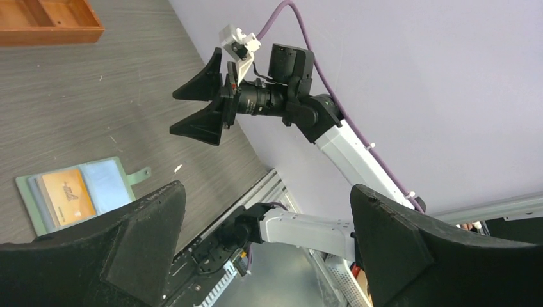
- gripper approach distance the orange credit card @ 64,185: 16.6 cm.
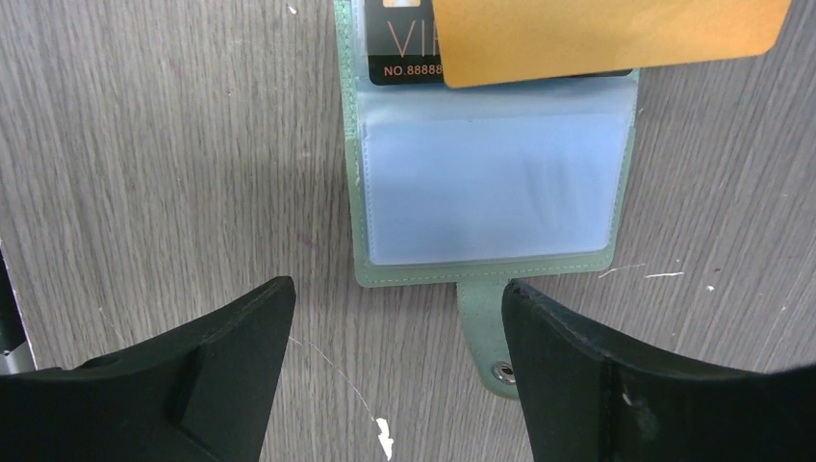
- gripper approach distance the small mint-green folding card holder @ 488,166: 3.0 cm.
